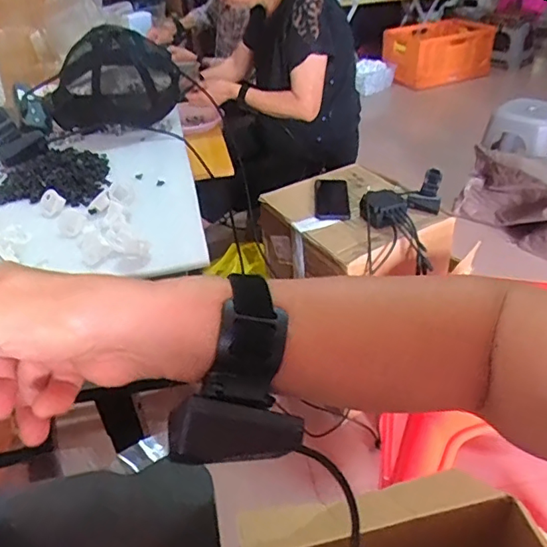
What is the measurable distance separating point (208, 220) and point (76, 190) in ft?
2.794

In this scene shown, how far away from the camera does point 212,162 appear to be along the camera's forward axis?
1452mm

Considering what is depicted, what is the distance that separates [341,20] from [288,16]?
13.6 cm

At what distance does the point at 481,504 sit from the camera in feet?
1.651

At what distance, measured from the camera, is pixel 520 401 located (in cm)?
29.9

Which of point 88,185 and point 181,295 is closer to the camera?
point 181,295

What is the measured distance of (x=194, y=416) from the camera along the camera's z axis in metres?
0.271

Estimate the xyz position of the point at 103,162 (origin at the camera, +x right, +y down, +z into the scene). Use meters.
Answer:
(-0.241, -0.157, 0.755)

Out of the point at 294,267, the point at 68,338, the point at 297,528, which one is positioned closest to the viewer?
the point at 68,338

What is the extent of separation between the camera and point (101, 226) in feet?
2.006

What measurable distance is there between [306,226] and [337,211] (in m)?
0.092

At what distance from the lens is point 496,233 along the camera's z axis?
2017mm

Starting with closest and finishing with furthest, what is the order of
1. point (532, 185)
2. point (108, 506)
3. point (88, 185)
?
1. point (108, 506)
2. point (88, 185)
3. point (532, 185)

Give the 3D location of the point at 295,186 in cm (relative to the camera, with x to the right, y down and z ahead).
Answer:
(5.2, -20.2, 123.5)

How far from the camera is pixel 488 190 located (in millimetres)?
2099

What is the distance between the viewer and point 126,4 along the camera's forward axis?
2.321 metres

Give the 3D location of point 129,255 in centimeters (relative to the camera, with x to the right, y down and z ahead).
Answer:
(-14.9, -1.8, 54.9)

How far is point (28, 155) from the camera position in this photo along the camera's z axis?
784 millimetres

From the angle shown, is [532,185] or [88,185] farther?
[532,185]

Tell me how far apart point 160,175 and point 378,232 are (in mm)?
533

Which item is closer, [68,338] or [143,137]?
[68,338]

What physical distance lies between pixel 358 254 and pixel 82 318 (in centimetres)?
86.5

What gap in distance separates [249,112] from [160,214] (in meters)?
0.945
